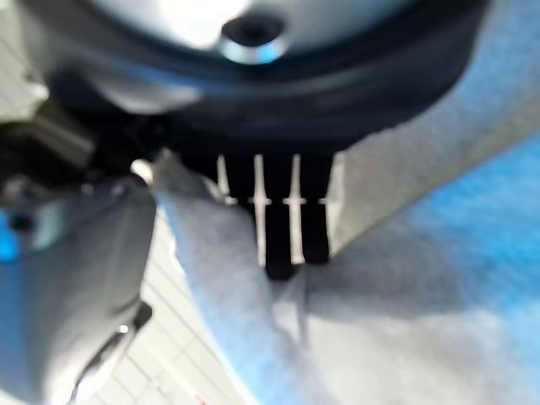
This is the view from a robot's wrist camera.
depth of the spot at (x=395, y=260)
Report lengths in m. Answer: 0.092
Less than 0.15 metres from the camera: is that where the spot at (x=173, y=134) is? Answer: Yep.
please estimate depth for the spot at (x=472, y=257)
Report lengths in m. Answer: 0.083
